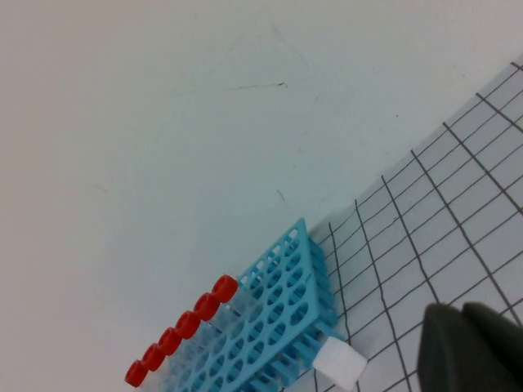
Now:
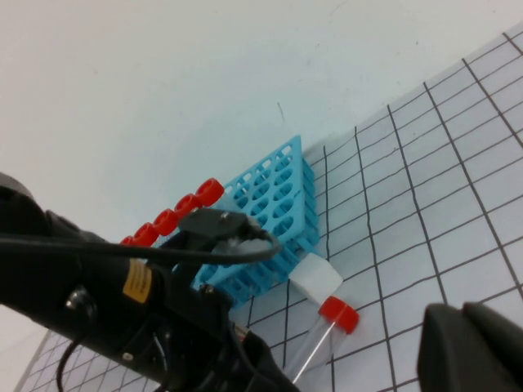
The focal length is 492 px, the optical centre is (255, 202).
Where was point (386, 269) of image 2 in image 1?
[407, 344]
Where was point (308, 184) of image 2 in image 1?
[319, 264]
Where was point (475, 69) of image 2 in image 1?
[456, 131]
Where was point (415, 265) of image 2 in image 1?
hidden
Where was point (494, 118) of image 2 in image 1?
[482, 178]
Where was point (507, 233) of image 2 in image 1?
[513, 292]
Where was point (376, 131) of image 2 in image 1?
[375, 203]
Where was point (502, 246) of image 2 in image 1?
[512, 306]
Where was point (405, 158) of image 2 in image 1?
[406, 226]
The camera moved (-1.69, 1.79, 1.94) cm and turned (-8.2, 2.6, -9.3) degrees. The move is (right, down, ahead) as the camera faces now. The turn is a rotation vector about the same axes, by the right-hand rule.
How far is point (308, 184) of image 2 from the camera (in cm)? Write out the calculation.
In image 1: (319, 264)
Lens distortion: small
Corrected for the turn = (319, 264) rotated by (8.2, -2.6, 9.3) degrees = (291, 201)
Shift in x = 291 − 308 = -17 px
Pixels from centre = 291 − 255 = 36 px
Depth = (focal length × move right − pixels from centre × move ahead) ÷ shift = (492 × (-1.69) − 36 × 1.94) ÷ (-17) = (-831.48 − 69.84) ÷ (-17) = -901.32 ÷ (-17) = 53.0 cm
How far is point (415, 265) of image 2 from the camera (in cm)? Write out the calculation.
In image 1: hidden, so can't triangulate
Depth ≈ 37.1 cm
